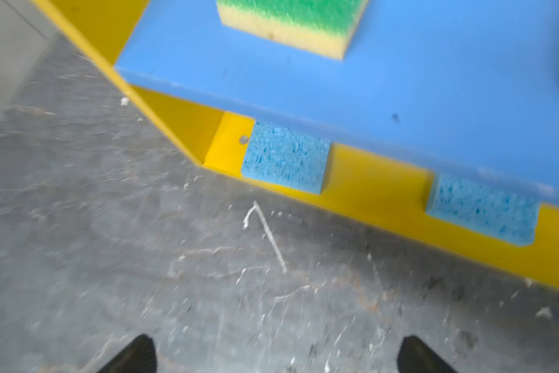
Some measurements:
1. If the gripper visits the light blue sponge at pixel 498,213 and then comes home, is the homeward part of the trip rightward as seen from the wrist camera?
no
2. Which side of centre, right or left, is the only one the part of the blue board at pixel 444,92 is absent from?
left
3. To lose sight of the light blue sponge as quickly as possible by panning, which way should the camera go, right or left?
left
